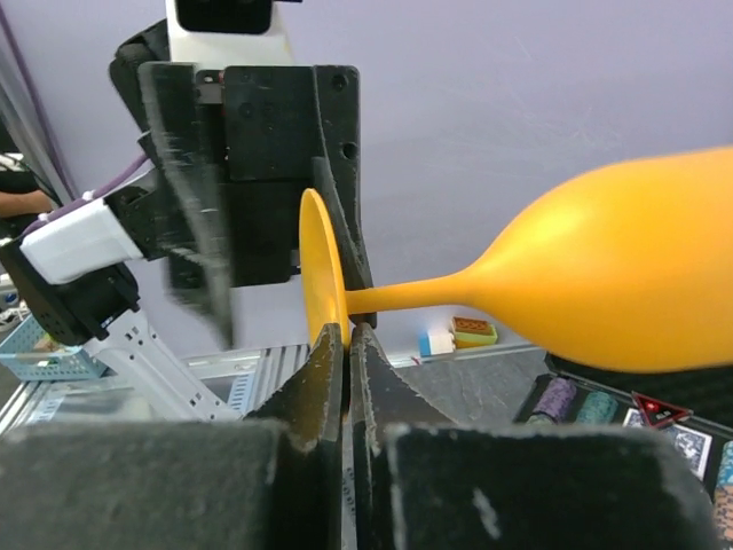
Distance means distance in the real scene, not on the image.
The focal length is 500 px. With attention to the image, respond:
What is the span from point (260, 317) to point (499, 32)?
592 mm

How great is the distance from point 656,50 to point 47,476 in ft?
2.586

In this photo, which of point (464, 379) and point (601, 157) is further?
point (464, 379)

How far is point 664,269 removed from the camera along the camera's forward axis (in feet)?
0.498

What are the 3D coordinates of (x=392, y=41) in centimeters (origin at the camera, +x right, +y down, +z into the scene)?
(3.3, -29.8, 63.2)

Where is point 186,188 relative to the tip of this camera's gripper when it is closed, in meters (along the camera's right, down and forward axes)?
(-0.064, -0.051, 0.039)

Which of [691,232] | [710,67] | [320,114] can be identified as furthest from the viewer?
[710,67]

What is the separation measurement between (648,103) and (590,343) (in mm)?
657

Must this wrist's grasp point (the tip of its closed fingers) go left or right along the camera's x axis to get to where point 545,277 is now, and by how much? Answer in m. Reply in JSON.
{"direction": "right", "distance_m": 0.063}

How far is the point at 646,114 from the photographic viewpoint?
2.265ft

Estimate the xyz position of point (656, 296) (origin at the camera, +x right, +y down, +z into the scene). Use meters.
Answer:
(0.089, 0.006, 0.153)

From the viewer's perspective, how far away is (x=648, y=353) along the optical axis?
16.2 cm

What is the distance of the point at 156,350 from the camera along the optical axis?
553 mm

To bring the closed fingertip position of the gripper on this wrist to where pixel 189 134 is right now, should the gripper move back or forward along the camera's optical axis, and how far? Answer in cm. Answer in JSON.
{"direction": "forward", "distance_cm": 4.7}

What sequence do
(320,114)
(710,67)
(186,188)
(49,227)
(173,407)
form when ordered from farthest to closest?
(710,67), (173,407), (49,227), (320,114), (186,188)

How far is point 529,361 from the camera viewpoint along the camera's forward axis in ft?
2.670

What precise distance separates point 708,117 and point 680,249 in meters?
0.694

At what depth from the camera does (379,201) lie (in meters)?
0.761

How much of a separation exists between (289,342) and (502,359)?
38.7cm

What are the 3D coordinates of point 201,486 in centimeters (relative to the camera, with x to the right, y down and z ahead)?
(-1.1, 1.4, 3.1)

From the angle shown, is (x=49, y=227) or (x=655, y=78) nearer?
(x=49, y=227)

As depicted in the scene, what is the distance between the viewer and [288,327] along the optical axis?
911 mm

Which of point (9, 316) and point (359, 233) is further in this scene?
point (9, 316)

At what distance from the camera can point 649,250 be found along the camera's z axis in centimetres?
15.3

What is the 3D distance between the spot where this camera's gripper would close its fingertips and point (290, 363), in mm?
773

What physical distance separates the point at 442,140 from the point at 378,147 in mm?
92

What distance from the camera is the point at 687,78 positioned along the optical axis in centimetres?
66.3
